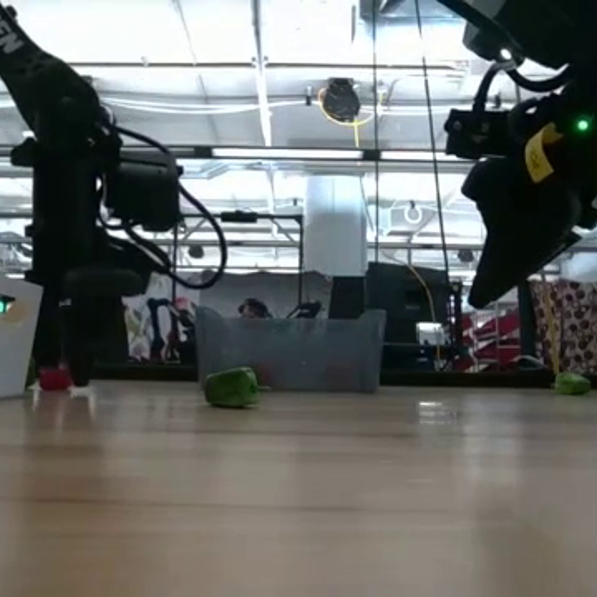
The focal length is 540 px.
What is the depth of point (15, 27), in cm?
48.3
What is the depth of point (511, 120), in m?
0.357
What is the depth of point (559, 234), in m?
0.291
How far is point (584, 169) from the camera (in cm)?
33.5
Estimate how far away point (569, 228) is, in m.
0.297
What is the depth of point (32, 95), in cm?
47.3
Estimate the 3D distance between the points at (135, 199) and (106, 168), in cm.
4.1
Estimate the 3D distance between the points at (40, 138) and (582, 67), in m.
0.450
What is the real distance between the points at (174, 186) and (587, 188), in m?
0.350
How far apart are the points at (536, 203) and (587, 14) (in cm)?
10.8
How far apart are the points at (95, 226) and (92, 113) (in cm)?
10.1
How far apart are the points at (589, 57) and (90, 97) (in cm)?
39.4
